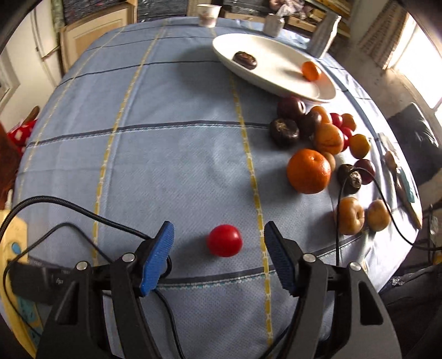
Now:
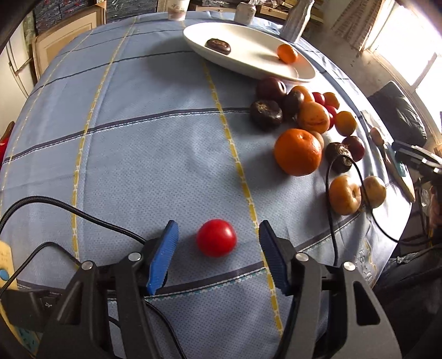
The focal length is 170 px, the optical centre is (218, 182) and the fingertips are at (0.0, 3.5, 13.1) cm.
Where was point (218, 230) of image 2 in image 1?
[227, 234]
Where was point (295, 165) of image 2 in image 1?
[304, 184]
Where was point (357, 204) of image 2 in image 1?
[360, 226]
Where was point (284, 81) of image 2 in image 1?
[304, 101]
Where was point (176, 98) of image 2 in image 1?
[202, 108]
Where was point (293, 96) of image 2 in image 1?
[311, 117]
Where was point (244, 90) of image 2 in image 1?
[266, 106]
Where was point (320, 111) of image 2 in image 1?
[334, 133]
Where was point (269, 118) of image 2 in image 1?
[286, 137]
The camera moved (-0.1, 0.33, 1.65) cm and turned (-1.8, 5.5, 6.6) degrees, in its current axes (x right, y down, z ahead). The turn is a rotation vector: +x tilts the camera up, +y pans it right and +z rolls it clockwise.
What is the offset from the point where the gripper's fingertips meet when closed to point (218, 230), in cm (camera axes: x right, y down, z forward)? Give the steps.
Match in image 1: (227, 234)
Lens distortion: small
With the camera's turn undone = (227, 234) rotated by (1.8, -5.5, -6.6) degrees = (216, 228)
Shift in x = 216 - 218 = -2 px, too small to triangulate
Depth by eye ~ 11.1 cm
Right of the camera = (x - centre x) * depth / focal length = (218 - 218) * 11.1 / 170 = 0.0 cm
Down from the camera = (y - centre y) * depth / focal length = (230 - 182) * 11.1 / 170 = 3.1 cm
Offset = (right, down, depth) - fingertips = (0.0, 3.1, 11.1) - (0.0, 3.5, 13.1) = (0.0, -0.4, -2.0) cm
If I closed now, would that point be between the fingertips? yes
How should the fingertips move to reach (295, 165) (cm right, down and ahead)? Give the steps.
Match in image 1: (304, 184)
Lens distortion: too large to triangulate
Depth by eye ~ 14.0 cm
Right of the camera ~ 6.9 cm
Down from the camera ~ -1.5 cm
Offset = (right, down, depth) - fingertips = (6.9, -1.5, 14.0) - (0.0, 3.5, 13.1) = (6.9, -5.0, 0.9) cm
If I closed now, would that point be between the fingertips? no
